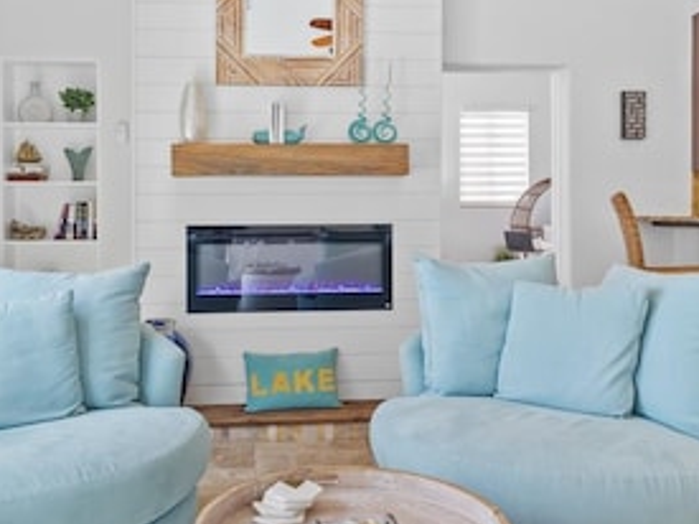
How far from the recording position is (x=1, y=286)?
8.36ft

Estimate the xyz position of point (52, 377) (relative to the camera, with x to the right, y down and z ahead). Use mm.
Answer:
(-873, 338, 2266)

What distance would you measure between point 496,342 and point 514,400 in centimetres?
21

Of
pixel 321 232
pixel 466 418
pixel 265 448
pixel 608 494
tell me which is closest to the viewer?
pixel 608 494

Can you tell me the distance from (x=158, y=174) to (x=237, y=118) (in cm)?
54

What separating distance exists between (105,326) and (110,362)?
0.11m

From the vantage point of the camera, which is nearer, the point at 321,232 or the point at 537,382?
the point at 537,382

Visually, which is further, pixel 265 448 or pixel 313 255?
pixel 313 255

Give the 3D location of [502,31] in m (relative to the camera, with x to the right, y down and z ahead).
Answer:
(0.92, -1.39, 4.83)

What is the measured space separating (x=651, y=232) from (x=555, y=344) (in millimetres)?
2919

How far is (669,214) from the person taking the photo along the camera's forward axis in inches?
199

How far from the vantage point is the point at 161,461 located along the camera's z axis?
6.54ft

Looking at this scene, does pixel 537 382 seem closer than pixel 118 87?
Yes

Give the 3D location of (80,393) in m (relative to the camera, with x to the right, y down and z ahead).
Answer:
(-0.81, 0.39, 2.33)

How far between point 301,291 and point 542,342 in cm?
218

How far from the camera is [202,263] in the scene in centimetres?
435

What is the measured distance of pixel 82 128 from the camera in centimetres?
455

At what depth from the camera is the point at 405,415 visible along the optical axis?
2280 mm

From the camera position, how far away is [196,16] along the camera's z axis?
433 cm

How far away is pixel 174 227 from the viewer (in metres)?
4.30

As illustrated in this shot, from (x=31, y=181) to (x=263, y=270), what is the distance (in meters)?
1.43

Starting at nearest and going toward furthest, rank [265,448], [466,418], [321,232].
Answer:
[466,418] → [265,448] → [321,232]

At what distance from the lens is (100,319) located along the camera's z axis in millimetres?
2436
